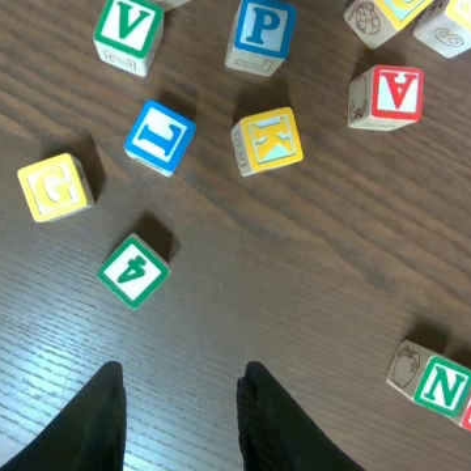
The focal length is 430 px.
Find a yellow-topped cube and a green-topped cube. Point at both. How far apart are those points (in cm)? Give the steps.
Yellow-topped cube: at (54, 183), depth ≈ 22.7 cm
Green-topped cube: at (132, 274), depth ≈ 23.2 cm
Difference across the image ≈ 6.4 cm
Depth difference = 23.2 - 22.7 = 0.5 cm
Total distance = √(difference across the image² + depth difference²) = √(6.4² + 0.5²) = 6.4 cm
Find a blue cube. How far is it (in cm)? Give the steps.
Pixel: (162, 132)
Edge pixels: (145, 163), (173, 112)
Size in the image = √((173 - 145)² + (163 - 112)²) = 58 px
Physical size ≈ 3.2 cm
Distance from the camera = focal length × physical size / size in the image = 430 × 3.2 / 58 = 23.7 cm
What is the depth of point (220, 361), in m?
0.268
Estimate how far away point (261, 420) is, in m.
0.073
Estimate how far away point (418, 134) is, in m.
0.267
